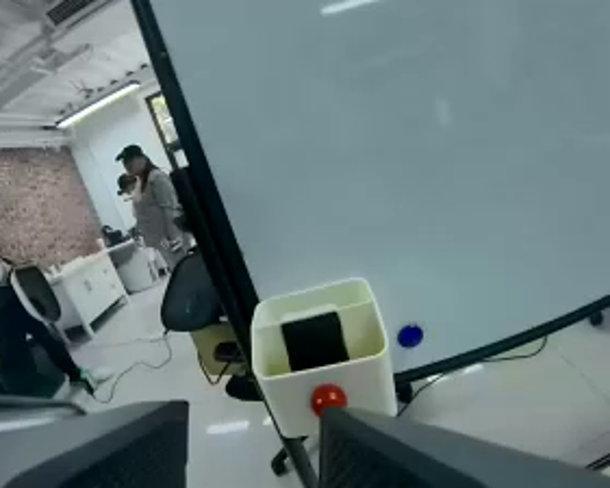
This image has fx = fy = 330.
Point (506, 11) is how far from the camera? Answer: 26.3 cm
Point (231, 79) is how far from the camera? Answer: 28.3 cm
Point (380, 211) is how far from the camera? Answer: 31.6 cm
